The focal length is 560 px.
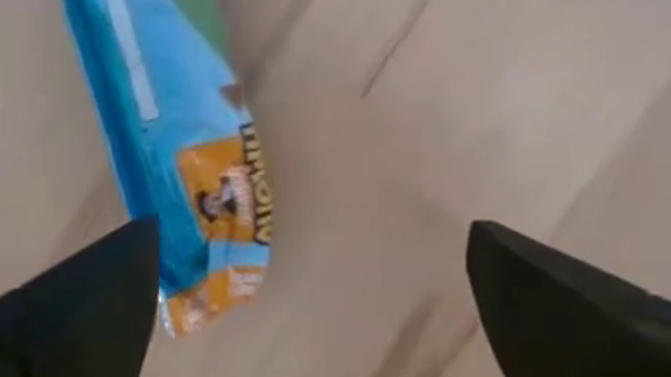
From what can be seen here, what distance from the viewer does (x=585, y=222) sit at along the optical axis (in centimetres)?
16.3

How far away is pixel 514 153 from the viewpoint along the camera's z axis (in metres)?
0.158

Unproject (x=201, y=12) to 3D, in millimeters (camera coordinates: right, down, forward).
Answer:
(-32, -42, 130)

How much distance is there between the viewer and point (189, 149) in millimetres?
133

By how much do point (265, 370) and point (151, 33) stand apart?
101mm

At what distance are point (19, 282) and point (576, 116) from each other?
0.544ft

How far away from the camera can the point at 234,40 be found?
14.9cm

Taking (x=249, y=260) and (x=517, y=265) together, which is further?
(x=249, y=260)

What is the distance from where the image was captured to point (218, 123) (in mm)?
134

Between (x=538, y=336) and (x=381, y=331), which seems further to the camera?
(x=381, y=331)

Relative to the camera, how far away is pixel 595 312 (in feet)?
0.249

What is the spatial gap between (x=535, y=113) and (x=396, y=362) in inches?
3.14

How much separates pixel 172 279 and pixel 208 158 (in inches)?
1.30

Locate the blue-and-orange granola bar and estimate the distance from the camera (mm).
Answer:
(156, 130), 130 mm

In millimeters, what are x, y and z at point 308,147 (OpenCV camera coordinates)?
(-8, -11, 155)

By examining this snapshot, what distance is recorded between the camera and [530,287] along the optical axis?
0.293 ft

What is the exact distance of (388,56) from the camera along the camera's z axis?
0.152m
